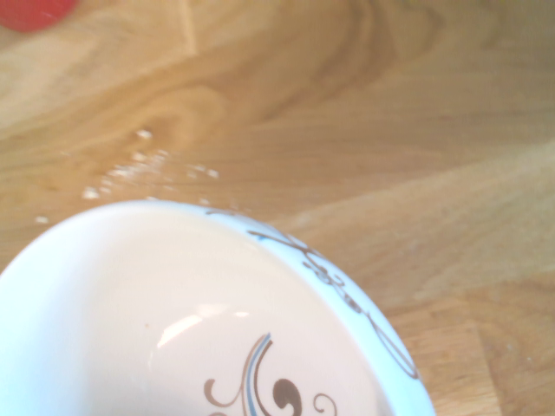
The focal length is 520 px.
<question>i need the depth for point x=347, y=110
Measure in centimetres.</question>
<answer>24.6 centimetres</answer>
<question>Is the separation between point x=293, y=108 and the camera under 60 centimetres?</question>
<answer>yes</answer>
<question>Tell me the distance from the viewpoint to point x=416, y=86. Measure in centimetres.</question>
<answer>23.8 centimetres</answer>
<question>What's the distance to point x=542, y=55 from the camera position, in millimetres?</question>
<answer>225 millimetres</answer>
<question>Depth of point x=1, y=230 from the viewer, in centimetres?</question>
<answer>29.2 centimetres</answer>
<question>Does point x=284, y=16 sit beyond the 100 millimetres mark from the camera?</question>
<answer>yes</answer>
